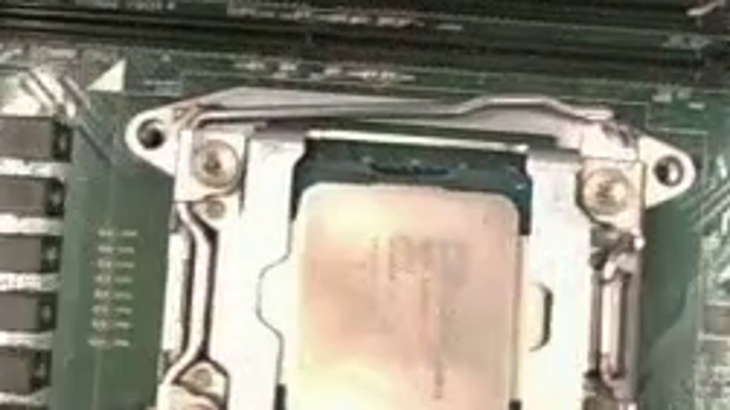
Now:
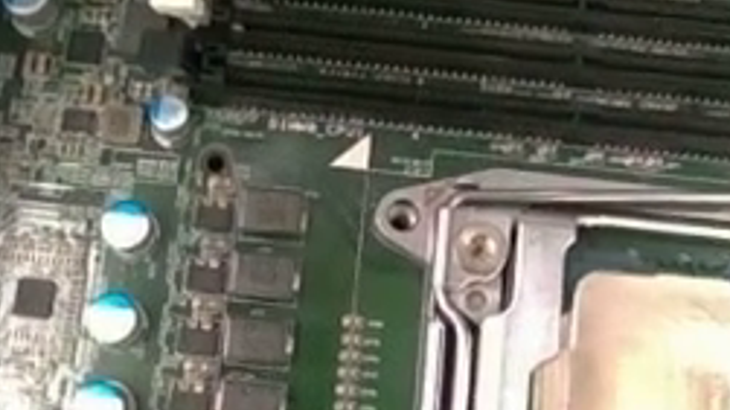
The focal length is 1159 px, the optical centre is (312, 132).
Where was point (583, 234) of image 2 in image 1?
[311, 146]
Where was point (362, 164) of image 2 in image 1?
[116, 86]
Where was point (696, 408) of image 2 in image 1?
[410, 302]
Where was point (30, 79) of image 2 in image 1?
out of view
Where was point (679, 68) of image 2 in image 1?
out of view
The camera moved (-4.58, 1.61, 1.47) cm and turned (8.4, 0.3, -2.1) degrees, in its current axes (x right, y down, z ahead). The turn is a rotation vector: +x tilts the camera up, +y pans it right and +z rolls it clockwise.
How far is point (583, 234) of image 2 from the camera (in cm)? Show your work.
Same point in image 1: (311, 146)
Lens distortion: small
Without the rotation = (311, 146) rotated by (-8.4, -0.3, 2.1) degrees = (301, 317)
Shift in x = 301 - 583 = -282 px
Pixels from centre = 301 - 312 = -11 px
Depth = (focal length * move right - pixels from centre * move ahead) / shift = (1159 * (-4.58) - (-11) * 1.47) / (-282) = (-5308.22 - (-16.17)) / (-282) = -5292.05 / (-282) = 18.8 cm
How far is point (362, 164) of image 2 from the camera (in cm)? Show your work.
Same point in image 1: (116, 86)
Lens distortion: small
Without the rotation = (116, 86) rotated by (-8.4, -0.3, 2.1) degrees = (108, 249)
Shift in x = 108 - 362 = -254 px
Pixels from centre = 108 - 312 = -204 px
Depth = (focal length * move right - pixels from centre * move ahead) / shift = (1159 * (-4.58) - (-204) * 1.47) / (-254) = (-5308.22 - (-299.88)) / (-254) = -5008.34 / (-254) = 19.7 cm
